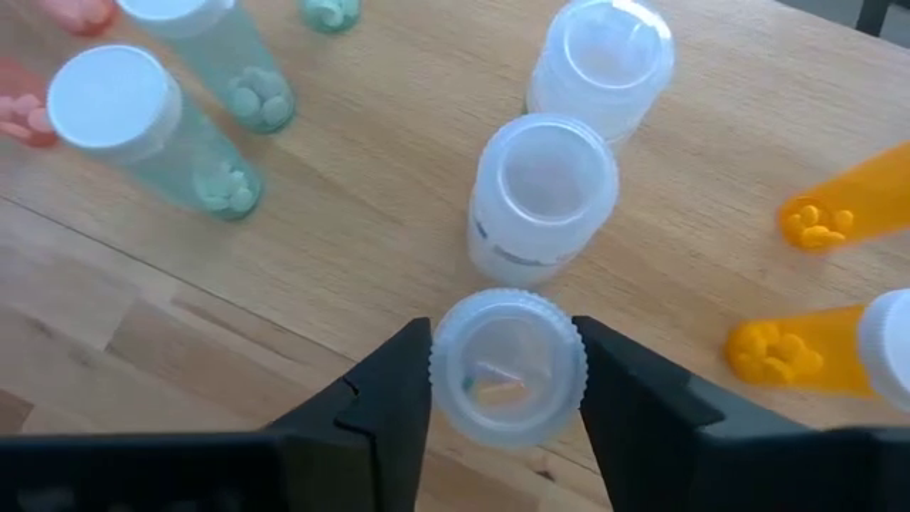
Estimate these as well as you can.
lateral/vertical alignment correction for the orange bottle at x=855, y=208
(Unit: centimetres) Answer: right by 10.5, up by 2.2
How much should the claw move across and up or down to aim at the pink bottle at x=23, y=87? (Unit: centimetres) Answer: left by 17.4, up by 5.5
What is the Euclidean distance from the gripper fingertips to the white cap at x=506, y=339? (Unit: centimetres) Leave out the unit. Answer: 1.6
Report the distance the orange bottle at x=855, y=208 lies ahead of the fingertips along the gripper's heading. (Unit: centimetres) Leave out the unit. Answer: 3.6
If the gripper moves 20 centimetres in the direction it points, is it still short of the pink bottle at x=23, y=87, or not? (yes/no) Answer: no
